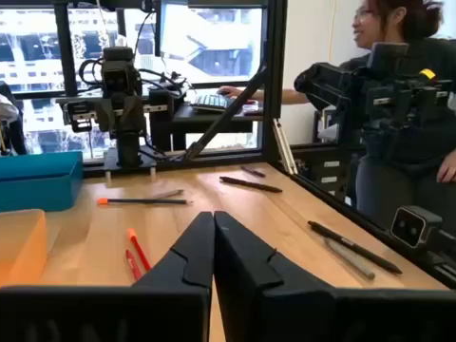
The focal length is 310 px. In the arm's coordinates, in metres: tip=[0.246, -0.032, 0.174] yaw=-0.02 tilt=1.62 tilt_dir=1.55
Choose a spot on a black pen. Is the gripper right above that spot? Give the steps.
Black pen: at (319, 228)
Where the gripper would land: below the image
Error right in the image ~ 0.190 m
Error up in the image ~ 0.325 m
Image right, in the arm's axes = (cos(yaw), sin(yaw)) = (cos(-0.02), sin(-0.02)) = (1.000, -0.020)
Image up, in the arm's axes = (-sin(yaw), cos(yaw)) = (0.020, 1.000)
Move = error right * image right + error up * image up = 0.190 * (1.000, -0.020) + 0.325 * (0.020, 1.000) = (0.197, 0.321) m
New position = tip + move = (0.246, -0.032) + (0.197, 0.321) = (0.443, 0.289) m
Distance to move = sqrt(0.197**2 + 0.321**2) = 0.377 m
Lined up (within 0.02 m)? 0.377 >= 0.02, so no
